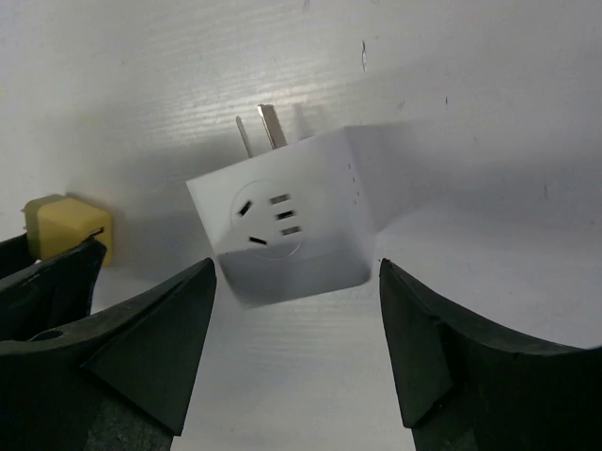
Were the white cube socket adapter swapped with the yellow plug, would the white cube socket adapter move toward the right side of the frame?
No.
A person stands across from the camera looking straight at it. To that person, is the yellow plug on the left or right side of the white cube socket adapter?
Right.
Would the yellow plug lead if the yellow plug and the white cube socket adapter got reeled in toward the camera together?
No.
